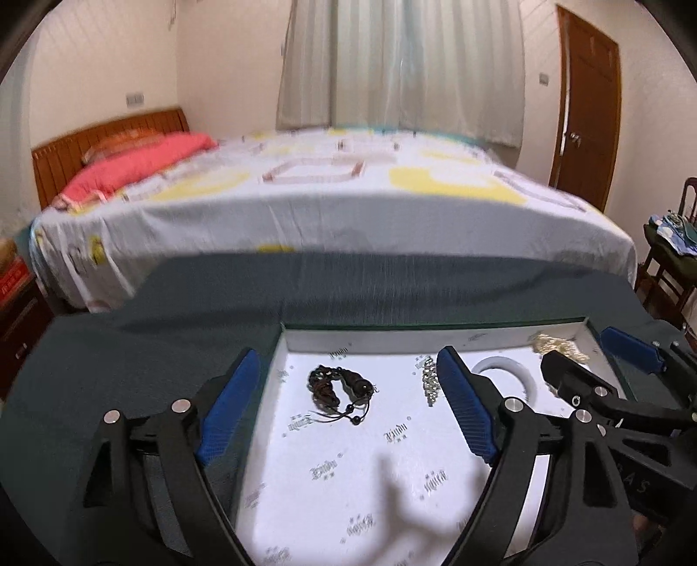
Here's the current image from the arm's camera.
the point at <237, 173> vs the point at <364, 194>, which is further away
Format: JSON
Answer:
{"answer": "point at <237, 173>"}
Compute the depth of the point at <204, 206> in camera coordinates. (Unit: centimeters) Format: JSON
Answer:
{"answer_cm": 43.7}
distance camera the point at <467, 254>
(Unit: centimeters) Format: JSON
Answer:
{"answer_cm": 41.1}
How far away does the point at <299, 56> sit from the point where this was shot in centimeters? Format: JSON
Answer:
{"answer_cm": 123.7}
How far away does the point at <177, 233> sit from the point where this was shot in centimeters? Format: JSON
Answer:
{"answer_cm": 45.1}
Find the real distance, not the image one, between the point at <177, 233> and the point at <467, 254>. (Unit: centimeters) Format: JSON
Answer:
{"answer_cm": 53.8}
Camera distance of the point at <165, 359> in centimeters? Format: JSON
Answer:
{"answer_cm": 22.1}
